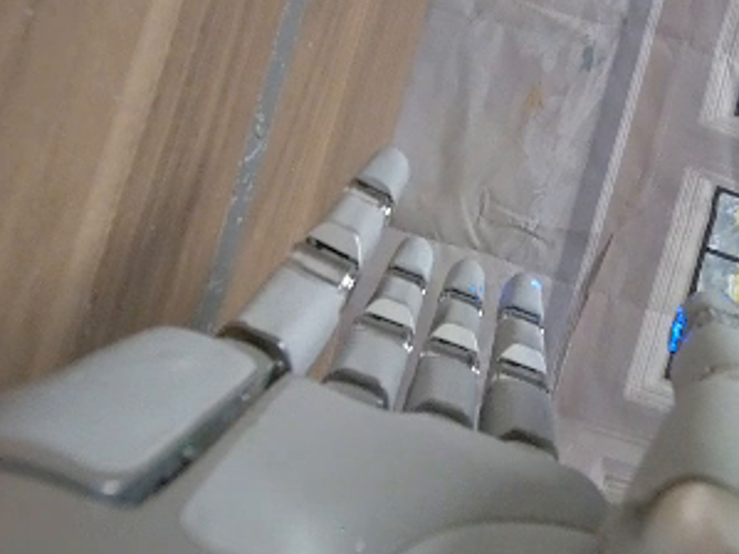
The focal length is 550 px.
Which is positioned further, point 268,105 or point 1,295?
point 268,105

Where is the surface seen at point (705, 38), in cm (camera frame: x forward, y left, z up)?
(45.0, -30.3, 19.9)

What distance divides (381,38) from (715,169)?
305 mm

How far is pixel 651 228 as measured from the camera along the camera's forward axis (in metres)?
0.447

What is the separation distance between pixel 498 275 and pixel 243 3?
0.319 meters

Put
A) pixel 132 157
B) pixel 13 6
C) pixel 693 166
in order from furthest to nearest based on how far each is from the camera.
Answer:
pixel 693 166 > pixel 132 157 > pixel 13 6

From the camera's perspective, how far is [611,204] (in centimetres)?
45.6

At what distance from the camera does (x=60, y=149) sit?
152 mm

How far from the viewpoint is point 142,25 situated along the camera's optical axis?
166mm

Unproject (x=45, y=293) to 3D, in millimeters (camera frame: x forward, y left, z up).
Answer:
(159, 80, -4)

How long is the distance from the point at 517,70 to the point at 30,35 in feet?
1.402

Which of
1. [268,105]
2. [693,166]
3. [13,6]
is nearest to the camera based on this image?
[13,6]

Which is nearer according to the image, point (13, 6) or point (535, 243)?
point (13, 6)

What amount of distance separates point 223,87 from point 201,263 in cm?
6.2

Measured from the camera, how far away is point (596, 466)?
443 mm

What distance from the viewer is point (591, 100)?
468 mm

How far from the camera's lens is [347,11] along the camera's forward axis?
1.031 feet

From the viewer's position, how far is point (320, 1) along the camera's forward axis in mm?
278

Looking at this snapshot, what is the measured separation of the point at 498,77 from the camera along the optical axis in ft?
1.611

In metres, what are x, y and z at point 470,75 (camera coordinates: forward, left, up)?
(0.497, -0.096, 0.170)

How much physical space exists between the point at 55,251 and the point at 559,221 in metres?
0.397

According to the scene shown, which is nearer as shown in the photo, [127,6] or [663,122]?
[127,6]

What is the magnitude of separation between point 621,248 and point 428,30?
0.256 meters
